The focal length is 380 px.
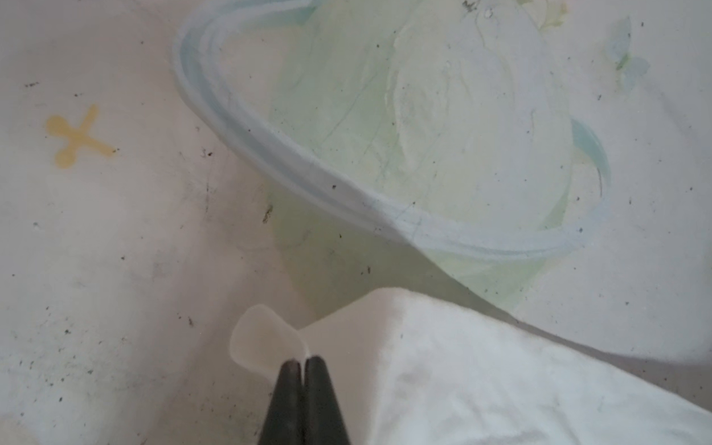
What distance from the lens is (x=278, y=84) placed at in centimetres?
15.9

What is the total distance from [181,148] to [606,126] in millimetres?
262

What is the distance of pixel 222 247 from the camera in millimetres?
160

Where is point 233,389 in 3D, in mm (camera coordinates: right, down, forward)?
(-55, 67, 174)

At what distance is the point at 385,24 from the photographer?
0.179 meters

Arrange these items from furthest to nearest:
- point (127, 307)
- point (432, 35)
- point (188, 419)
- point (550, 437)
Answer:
1. point (550, 437)
2. point (432, 35)
3. point (188, 419)
4. point (127, 307)

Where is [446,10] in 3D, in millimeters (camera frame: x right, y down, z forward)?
(46, -103, 195)

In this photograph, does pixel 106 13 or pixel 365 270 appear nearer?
pixel 106 13

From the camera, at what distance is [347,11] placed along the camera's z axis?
0.169 metres

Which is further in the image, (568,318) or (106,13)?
(568,318)

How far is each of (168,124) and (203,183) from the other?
2.6 cm

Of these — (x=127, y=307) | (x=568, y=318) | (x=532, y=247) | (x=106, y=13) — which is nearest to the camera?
(x=106, y=13)

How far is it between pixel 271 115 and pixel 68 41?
0.262 ft

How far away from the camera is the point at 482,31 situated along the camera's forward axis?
0.681 ft

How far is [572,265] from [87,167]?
277 mm

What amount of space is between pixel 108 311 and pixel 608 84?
12.08 inches

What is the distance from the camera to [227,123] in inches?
5.97

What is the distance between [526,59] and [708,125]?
193 millimetres

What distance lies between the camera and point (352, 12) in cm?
17.0

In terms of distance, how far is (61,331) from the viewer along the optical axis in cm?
13.6

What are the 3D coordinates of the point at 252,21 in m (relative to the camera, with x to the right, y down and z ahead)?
(-0.044, -0.080, 0.149)

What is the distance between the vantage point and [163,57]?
135 mm
